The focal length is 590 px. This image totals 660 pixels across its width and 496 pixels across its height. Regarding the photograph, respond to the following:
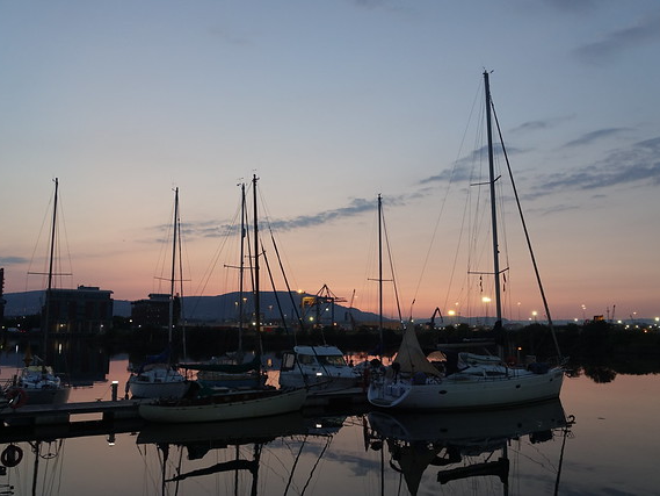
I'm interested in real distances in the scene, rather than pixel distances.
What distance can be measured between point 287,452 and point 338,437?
3876 mm

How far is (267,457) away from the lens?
22.8 meters

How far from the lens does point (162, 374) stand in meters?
37.3

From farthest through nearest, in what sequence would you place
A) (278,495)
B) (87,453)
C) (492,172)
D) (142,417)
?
(492,172) → (142,417) → (87,453) → (278,495)

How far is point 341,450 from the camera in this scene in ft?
79.1

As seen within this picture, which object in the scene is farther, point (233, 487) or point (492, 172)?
point (492, 172)

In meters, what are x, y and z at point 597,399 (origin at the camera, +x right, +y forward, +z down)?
(17.50, 38.62, 9.87)

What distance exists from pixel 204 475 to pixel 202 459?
221 cm

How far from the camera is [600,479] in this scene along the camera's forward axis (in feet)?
64.0

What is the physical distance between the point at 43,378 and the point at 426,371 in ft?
74.1

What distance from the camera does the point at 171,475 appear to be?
2028 cm

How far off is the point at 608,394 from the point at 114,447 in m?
32.9

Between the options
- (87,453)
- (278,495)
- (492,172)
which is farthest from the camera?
(492,172)

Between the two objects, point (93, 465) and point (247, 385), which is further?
point (247, 385)

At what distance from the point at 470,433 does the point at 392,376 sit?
284 inches

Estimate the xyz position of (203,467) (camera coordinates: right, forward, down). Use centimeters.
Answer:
(-463, 2134, 804)

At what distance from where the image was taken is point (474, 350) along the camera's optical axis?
68.7m

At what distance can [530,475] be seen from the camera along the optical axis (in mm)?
20035

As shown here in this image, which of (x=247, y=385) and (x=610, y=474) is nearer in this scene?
(x=610, y=474)

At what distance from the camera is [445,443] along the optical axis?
24.7 m

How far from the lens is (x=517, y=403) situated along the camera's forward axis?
108 feet

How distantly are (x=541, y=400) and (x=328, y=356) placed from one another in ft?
46.7

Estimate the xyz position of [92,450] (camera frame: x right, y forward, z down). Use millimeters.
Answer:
(-9751, 23798, 8283)
